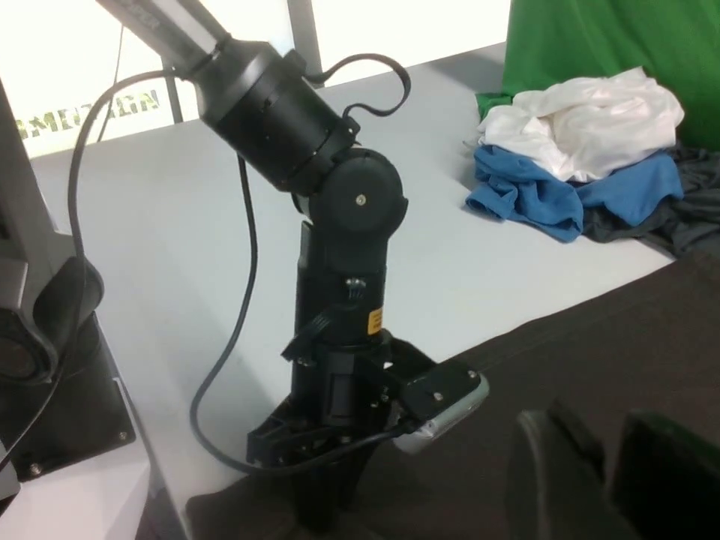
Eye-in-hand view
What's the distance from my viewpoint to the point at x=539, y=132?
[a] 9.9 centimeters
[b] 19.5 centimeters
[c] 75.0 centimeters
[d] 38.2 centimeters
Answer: c
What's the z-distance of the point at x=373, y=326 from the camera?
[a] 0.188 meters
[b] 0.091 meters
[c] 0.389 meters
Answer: c
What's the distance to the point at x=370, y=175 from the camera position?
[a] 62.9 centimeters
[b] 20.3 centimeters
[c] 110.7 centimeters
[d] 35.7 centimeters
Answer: d
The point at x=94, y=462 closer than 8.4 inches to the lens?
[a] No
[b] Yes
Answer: a
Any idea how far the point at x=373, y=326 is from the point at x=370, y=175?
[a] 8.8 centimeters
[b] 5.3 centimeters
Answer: a
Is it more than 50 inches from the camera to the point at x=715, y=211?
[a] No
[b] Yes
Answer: a
